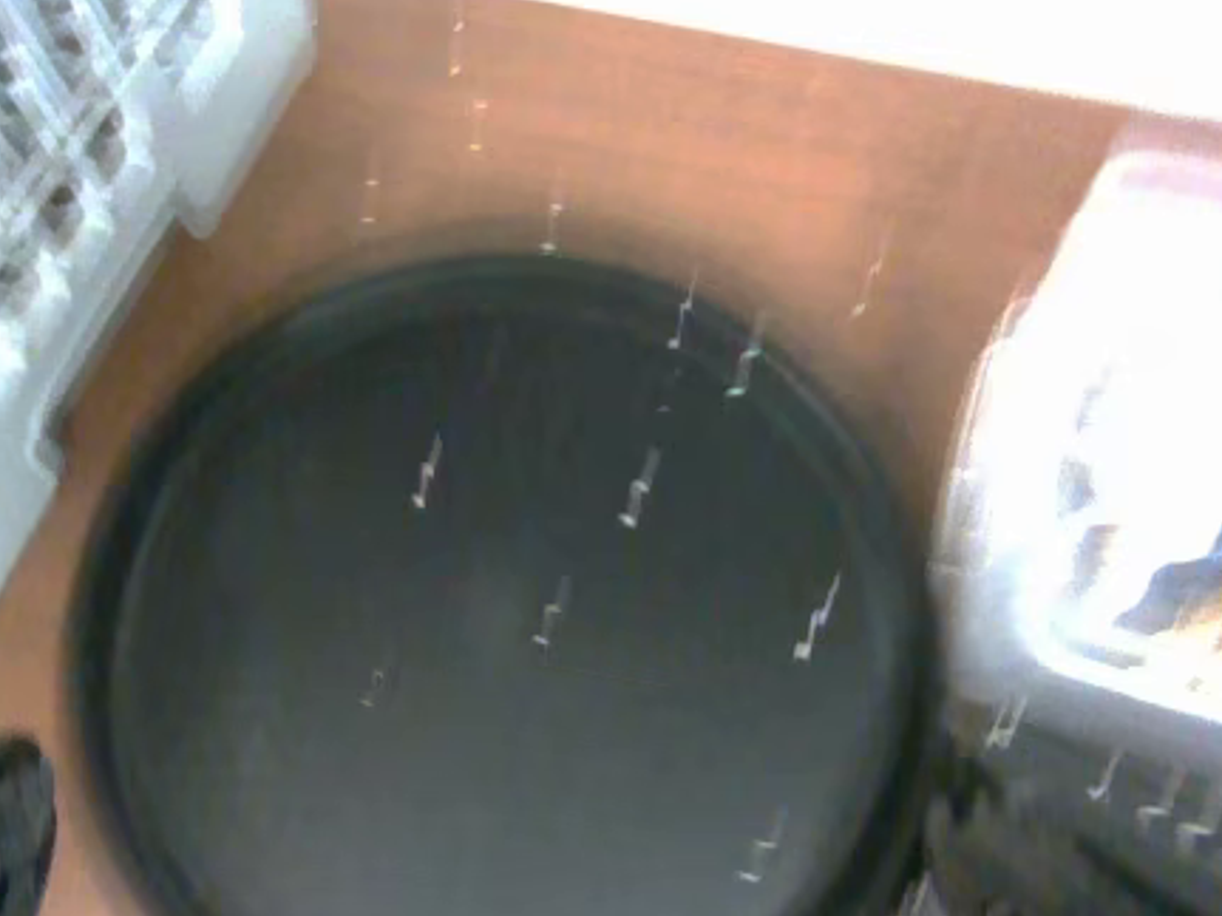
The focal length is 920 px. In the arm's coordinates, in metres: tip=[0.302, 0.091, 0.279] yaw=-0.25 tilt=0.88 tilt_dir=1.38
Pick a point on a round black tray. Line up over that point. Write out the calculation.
Round black tray: at (497, 511)
Spot straight below the gripper: (548, 863)
Offset right in the picture ≈ -0.019 m
Offset up in the picture ≈ 0.145 m
Picture right, in the arm's axes = (cos(yaw), sin(yaw)) = (cos(-0.25), sin(-0.25)) = (0.969, -0.247)
Picture up, in the arm's axes = (-sin(yaw), cos(yaw)) = (0.247, 0.969)
Move = offset right × picture right + offset up × picture up = -0.019 × (0.969, -0.247) + 0.145 × (0.247, 0.969) = (0.017, 0.145) m
New position = tip + move = (0.302, 0.091) + (0.017, 0.145) = (0.319, 0.236) m
Length of the move = √(0.017² + 0.145²) = 0.146 m
Lined up before the move (within 0.02 m)? 0.146 ≥ 0.02, so no
